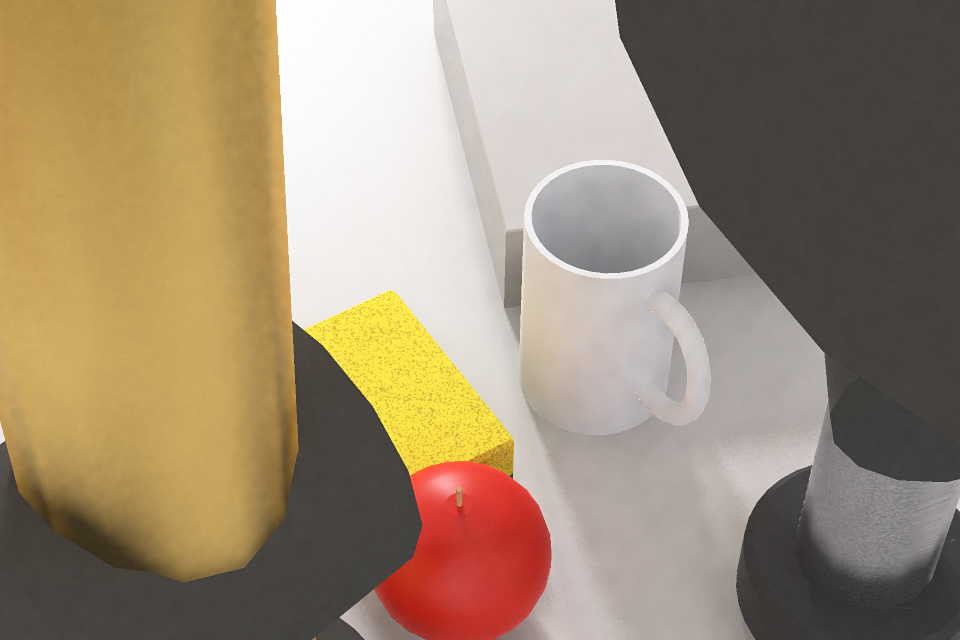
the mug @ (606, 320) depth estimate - 791 mm.
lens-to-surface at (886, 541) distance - 715 mm.
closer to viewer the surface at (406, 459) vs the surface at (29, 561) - The surface at (29, 561).
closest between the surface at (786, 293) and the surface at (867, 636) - The surface at (786, 293).
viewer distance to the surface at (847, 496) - 706 mm.
